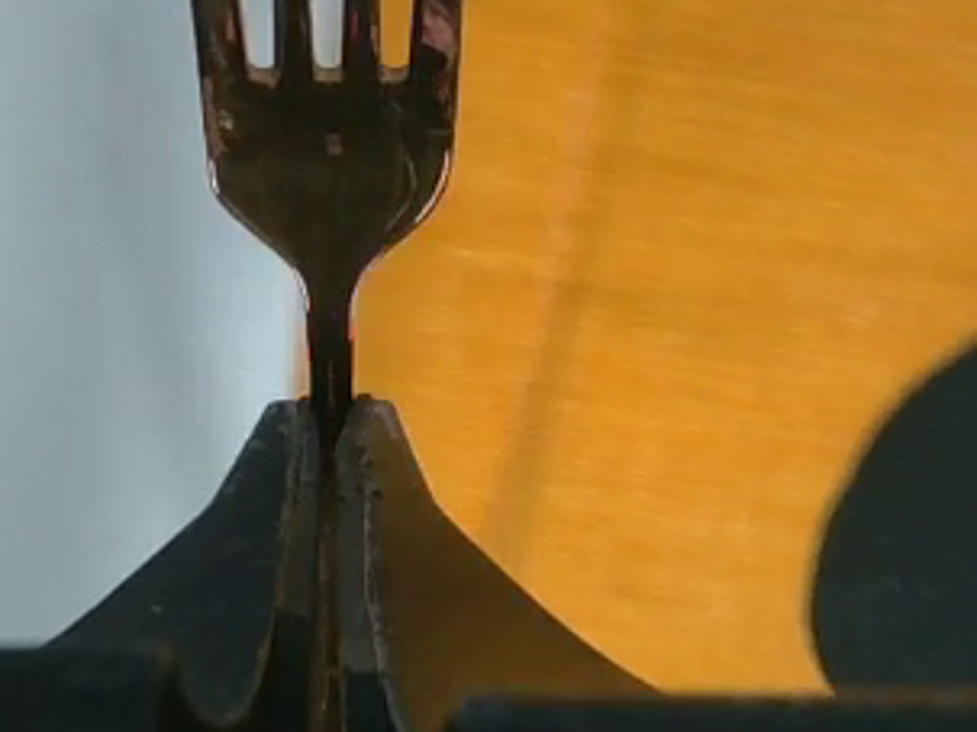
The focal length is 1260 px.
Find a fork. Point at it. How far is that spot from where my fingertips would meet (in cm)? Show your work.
Where the fingertips would meet: at (330, 435), depth ≈ 14.9 cm
Fork: at (324, 156), depth ≈ 13.2 cm
Ahead = object depth − fingertip depth = 13.2 − 14.9 = -1.7 cm
Right of the fingertips ≈ -0.1 cm
Down from the fingertips ≈ -3.1 cm
Total distance = √(ahead² + right² + down²) = √((-1.7)² + (-0.1)² + (-3.1)²) = 3.5 cm
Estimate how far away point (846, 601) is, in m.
0.282
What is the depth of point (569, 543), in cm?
27.9
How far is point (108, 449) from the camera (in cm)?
27.7
